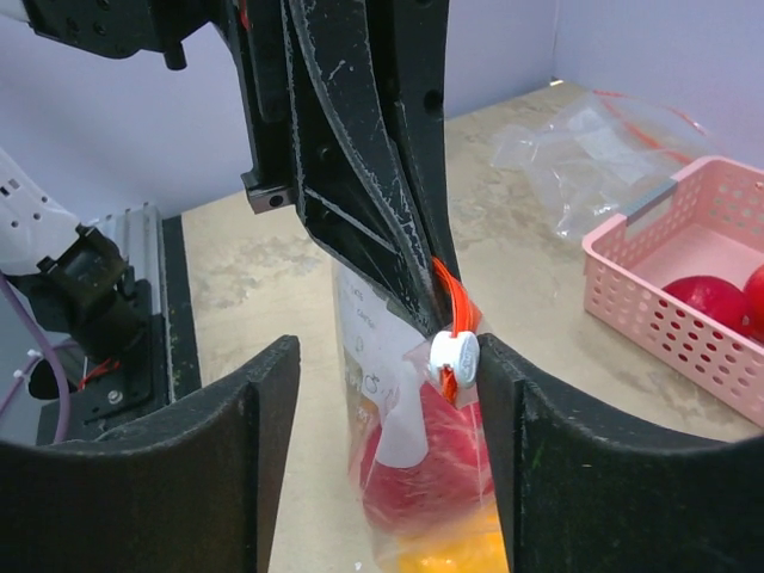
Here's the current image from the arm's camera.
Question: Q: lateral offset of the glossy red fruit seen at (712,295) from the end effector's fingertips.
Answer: Right by 0.262 metres.

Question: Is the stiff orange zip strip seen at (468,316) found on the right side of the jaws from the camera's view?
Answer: Yep.

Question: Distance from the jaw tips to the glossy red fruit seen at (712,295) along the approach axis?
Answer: 0.152 metres.

